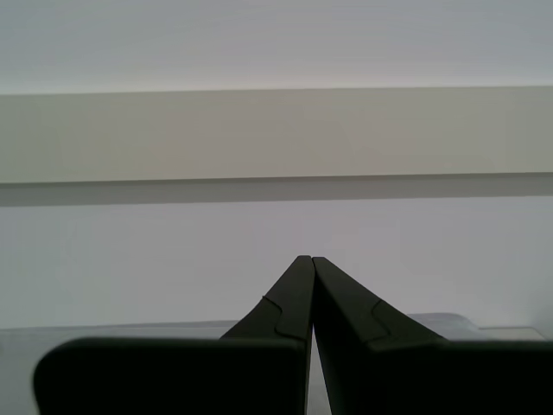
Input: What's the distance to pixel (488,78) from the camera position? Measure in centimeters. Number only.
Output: 45.0
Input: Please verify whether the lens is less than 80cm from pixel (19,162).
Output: Yep
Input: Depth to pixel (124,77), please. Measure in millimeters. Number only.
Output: 452
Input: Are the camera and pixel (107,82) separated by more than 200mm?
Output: Yep
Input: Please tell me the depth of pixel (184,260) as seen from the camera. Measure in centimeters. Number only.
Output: 55.9
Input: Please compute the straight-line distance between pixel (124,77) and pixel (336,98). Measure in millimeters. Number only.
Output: 287
